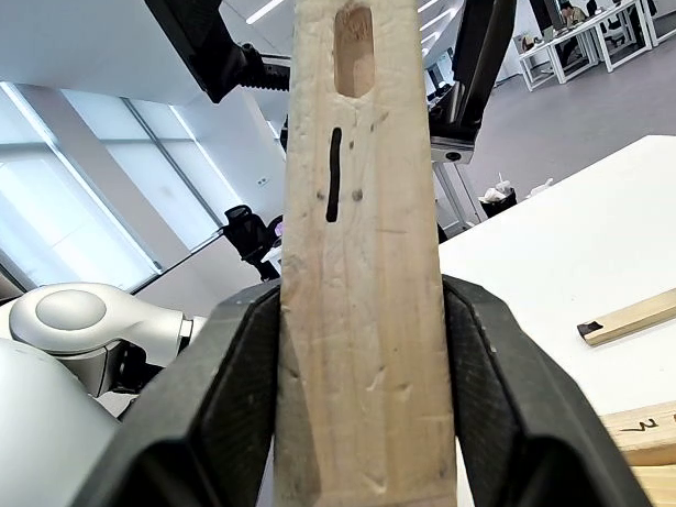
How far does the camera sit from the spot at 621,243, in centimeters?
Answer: 43.9cm.
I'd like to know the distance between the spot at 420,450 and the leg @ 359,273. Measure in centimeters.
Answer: 3.8cm.
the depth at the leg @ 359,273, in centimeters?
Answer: 7.5cm.
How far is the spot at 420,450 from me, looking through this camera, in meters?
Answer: 0.065m.
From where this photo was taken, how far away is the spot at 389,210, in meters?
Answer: 0.078m.
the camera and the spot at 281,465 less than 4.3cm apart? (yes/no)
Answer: No.
